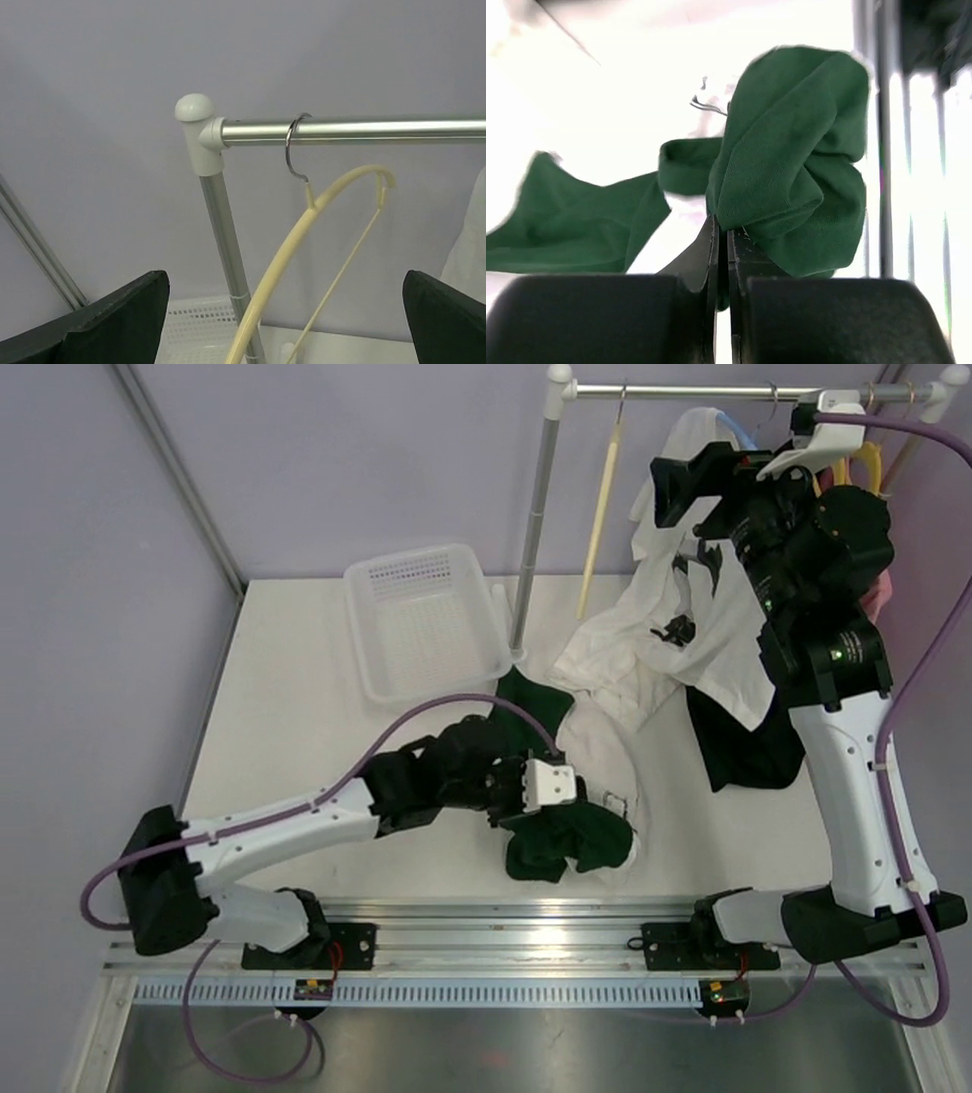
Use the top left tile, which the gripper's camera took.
Question: How broad is the glossy white plastic cap at (198, 111)? Measure in centimetres. Format: JSON
Answer: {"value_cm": 2.8}

Question: How far does the camera sit from the rail at (413, 128)? Measure in centimetres. Format: JSON
Answer: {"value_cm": 27.4}

Question: Please report the distance between the lens and the glossy white plastic cap at (198, 111). Measure in centimetres. Format: JSON
Answer: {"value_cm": 30.5}

